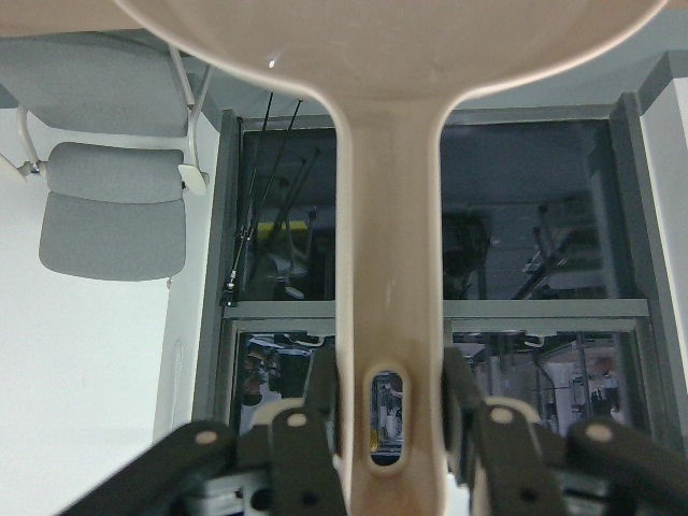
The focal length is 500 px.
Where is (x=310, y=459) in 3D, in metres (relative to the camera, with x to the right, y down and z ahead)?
(-0.007, 0.037, 0.090)

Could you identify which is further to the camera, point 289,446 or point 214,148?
point 214,148

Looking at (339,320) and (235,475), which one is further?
(339,320)

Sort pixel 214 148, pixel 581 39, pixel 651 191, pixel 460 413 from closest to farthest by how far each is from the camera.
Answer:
1. pixel 460 413
2. pixel 581 39
3. pixel 651 191
4. pixel 214 148

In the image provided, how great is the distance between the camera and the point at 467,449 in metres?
0.117

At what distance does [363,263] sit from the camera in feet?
0.502

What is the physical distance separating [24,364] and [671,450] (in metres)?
1.708

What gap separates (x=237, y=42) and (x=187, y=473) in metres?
0.149

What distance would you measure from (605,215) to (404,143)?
193.7 centimetres

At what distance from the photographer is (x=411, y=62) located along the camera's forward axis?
0.598 feet

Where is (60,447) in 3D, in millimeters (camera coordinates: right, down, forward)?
(-848, 563, 1459)

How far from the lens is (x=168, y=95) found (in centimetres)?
140.3

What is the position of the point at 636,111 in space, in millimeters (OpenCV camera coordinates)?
(1015, -512, 1747)

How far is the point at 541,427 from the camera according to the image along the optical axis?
0.342 feet

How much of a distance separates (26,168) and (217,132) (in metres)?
0.850

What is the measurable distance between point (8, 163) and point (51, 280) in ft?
1.171

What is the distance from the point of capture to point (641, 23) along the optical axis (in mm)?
151

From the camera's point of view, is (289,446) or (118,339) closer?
(289,446)

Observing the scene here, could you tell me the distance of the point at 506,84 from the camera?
0.511ft

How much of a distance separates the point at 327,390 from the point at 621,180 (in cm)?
196.5

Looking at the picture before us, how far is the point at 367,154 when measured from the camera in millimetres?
157

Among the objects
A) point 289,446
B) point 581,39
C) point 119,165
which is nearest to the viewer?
point 289,446

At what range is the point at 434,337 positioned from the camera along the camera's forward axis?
0.146 m
